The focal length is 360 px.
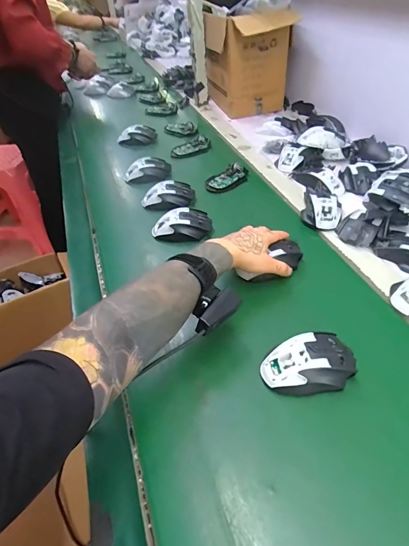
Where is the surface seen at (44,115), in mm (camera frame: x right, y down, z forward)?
(-636, -626, 1422)

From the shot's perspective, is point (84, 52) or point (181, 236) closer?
point (181, 236)

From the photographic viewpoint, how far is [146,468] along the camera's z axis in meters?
0.395

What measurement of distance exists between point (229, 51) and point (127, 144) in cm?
37.9

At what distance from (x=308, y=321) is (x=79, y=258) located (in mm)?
417

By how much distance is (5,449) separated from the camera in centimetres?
20.8

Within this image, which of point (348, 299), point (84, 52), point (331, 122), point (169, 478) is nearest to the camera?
point (169, 478)

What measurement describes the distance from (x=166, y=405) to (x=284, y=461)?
15.2 cm

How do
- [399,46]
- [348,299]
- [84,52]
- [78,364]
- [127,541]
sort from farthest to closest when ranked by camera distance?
[84,52], [399,46], [348,299], [127,541], [78,364]

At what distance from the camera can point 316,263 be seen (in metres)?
0.607

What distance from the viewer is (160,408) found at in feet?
1.456

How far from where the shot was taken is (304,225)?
0.681m

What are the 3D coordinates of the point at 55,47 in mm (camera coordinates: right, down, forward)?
(-445, -676, 1070)

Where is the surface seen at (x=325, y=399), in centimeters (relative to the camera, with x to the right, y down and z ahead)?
(14.7, 15.4, 43.3)

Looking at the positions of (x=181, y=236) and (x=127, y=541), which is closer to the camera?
(x=127, y=541)

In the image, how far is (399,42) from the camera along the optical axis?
75.1 cm

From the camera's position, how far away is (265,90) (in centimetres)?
108.3

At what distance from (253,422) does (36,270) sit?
102.4 cm

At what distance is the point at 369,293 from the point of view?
0.551 metres

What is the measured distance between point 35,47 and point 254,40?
0.620m

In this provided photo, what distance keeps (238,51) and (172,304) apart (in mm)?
888

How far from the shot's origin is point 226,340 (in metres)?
0.515

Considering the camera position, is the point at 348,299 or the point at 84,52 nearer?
the point at 348,299
